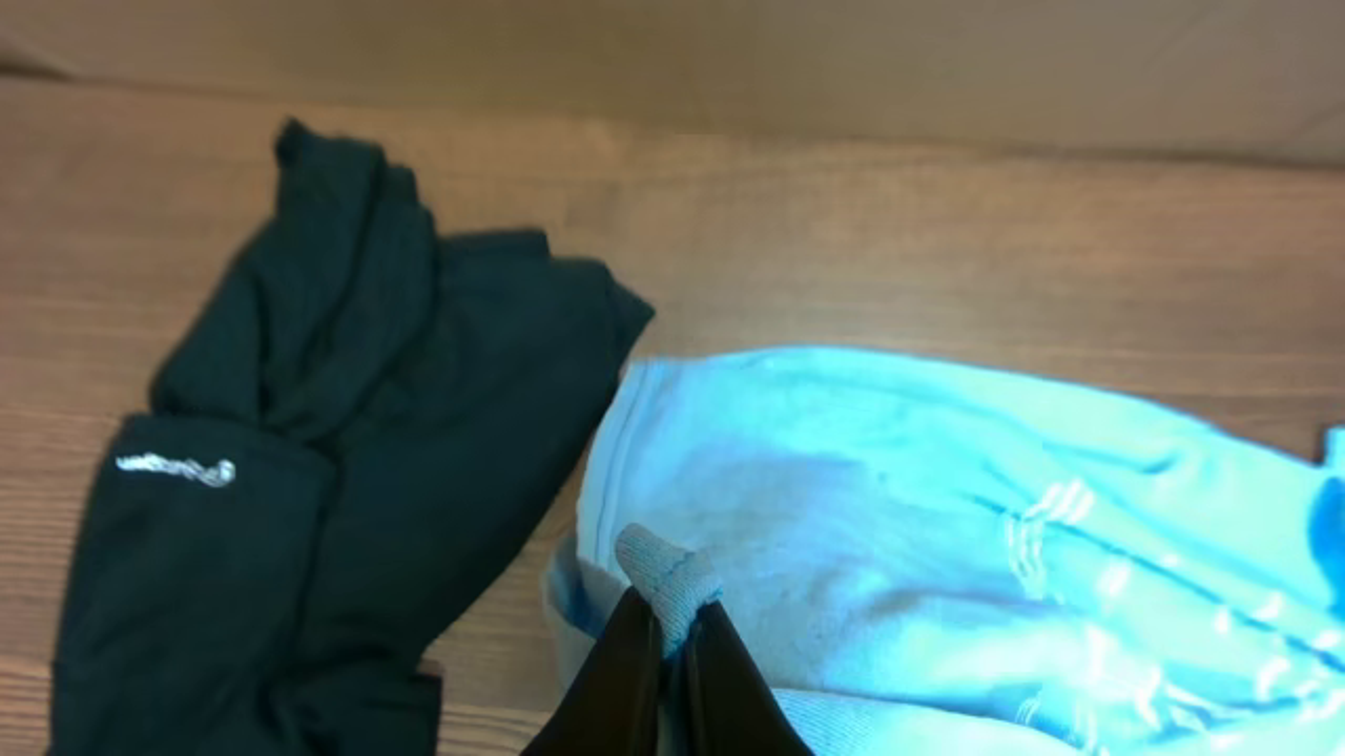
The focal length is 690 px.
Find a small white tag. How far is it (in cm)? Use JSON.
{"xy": [148, 463], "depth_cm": 39.6}
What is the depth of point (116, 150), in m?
0.461
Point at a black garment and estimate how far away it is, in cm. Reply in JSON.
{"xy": [389, 370], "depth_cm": 41.0}
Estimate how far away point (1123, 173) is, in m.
0.452
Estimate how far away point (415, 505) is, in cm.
39.7
